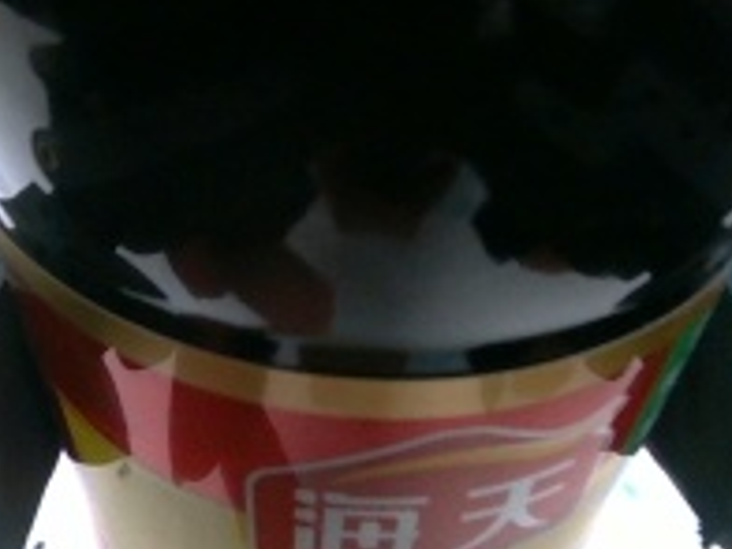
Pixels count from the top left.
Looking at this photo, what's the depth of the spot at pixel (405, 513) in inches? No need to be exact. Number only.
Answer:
3
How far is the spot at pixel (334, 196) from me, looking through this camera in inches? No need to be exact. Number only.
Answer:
2
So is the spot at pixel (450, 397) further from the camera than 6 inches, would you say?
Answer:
No.
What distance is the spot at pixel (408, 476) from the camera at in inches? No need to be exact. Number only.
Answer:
3
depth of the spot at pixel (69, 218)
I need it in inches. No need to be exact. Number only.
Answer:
2
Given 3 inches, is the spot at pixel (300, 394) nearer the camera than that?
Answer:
Yes.
